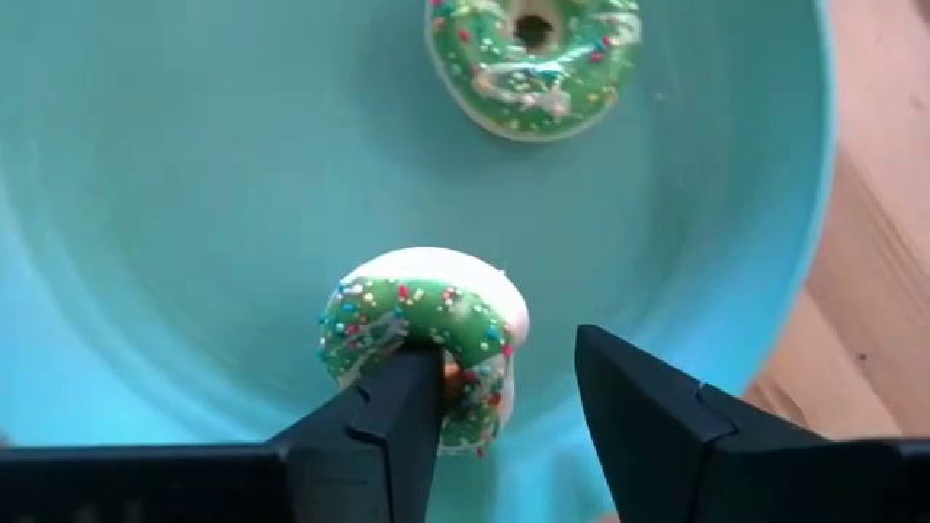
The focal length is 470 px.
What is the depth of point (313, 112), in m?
0.116
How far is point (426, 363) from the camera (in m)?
0.085
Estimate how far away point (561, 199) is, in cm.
12.1
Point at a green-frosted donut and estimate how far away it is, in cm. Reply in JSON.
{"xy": [534, 96], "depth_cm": 9.9}
